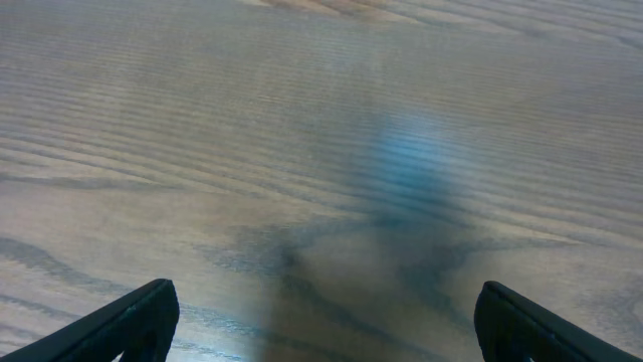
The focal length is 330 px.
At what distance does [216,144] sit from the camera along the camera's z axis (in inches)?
8.87

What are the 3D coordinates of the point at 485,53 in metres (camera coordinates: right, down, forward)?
(0.132, -0.104, 0.265)

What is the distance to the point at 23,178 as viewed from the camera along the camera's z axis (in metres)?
0.21

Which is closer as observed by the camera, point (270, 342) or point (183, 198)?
point (270, 342)

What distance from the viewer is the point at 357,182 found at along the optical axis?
0.702 feet

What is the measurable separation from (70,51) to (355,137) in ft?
0.79

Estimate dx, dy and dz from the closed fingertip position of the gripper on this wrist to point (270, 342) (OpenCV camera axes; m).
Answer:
(-0.028, 0.052, 0.078)

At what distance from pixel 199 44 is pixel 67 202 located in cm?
15.2

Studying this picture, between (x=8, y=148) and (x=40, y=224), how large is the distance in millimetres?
68

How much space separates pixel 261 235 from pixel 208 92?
0.12 meters

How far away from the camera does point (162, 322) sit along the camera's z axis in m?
0.09

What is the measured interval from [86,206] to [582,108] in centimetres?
35.3

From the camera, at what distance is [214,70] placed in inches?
9.98

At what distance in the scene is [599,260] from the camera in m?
0.19

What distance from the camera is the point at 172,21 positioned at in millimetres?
277

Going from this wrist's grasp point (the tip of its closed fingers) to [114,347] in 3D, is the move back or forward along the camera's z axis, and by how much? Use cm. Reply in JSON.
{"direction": "back", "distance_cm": 2.6}

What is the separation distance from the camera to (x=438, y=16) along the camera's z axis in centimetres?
28.3

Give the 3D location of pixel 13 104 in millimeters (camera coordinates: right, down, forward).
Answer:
(-229, -57, 238)

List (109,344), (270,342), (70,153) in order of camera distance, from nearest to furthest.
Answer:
(109,344) < (270,342) < (70,153)

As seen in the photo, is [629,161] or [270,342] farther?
[629,161]

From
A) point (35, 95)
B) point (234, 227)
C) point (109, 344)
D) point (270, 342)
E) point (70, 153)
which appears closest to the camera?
point (109, 344)

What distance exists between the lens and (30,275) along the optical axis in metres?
0.19

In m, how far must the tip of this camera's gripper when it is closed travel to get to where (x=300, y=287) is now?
0.10

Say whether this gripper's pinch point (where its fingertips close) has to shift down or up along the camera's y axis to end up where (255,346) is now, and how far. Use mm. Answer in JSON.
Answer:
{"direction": "down", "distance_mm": 54}

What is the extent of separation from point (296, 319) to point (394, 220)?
82 millimetres

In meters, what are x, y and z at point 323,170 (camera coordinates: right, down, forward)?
(-0.001, -0.007, 0.217)
